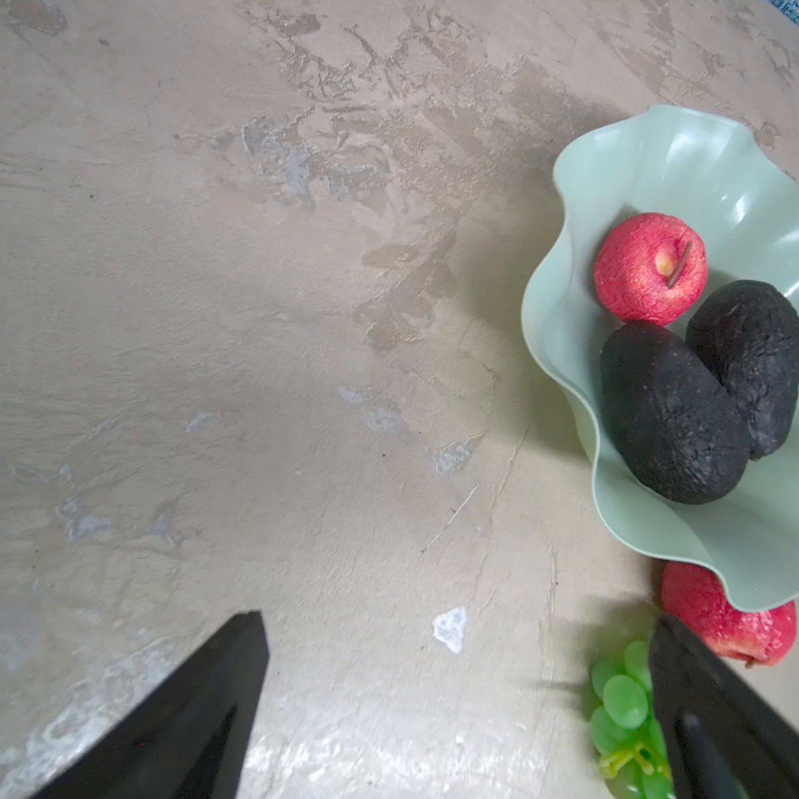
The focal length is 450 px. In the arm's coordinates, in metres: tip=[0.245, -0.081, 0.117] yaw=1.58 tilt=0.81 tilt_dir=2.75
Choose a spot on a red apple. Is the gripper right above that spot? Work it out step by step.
Red apple: at (649, 267)
Going straight down, the gripper lands at: (355, 583)
Gap right in the picture ~ 0.128 m
Gap up in the picture ~ 0.137 m
Picture right, in the arm's axes = (cos(yaw), sin(yaw)) = (cos(1.58), sin(1.58)) = (-0.009, 1.000)
Picture up, in the arm's axes = (-sin(yaw), cos(yaw)) = (-1.000, -0.009)
Move = gap right * picture right + gap up * picture up = 0.128 * (-0.009, 1.000) + 0.137 * (-1.000, -0.009) = (-0.138, 0.127) m
Target = tip + move = (0.245, -0.081) + (-0.138, 0.127) = (0.107, 0.046) m
Distance to move = sqrt((-0.138)**2 + 0.127**2) = 0.188 m
Lined up (within 0.02 m)? 0.188 >= 0.02, so no
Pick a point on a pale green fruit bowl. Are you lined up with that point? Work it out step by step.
Pale green fruit bowl: at (676, 162)
Going straight down, the gripper lands at: (355, 583)
Gap right in the picture ~ 0.150 m
Gap up in the picture ~ 0.198 m
Picture right, in the arm's axes = (cos(yaw), sin(yaw)) = (cos(1.58), sin(1.58)) = (-0.009, 1.000)
Picture up, in the arm's axes = (-sin(yaw), cos(yaw)) = (-1.000, -0.009)
Move = gap right * picture right + gap up * picture up = 0.150 * (-0.009, 1.000) + 0.198 * (-1.000, -0.009) = (-0.199, 0.148) m
Target = tip + move = (0.245, -0.081) + (-0.199, 0.148) = (0.046, 0.067) m
Distance to move = sqrt((-0.199)**2 + 0.148**2) = 0.248 m
Lined up (within 0.02 m)? 0.248 >= 0.02, so no
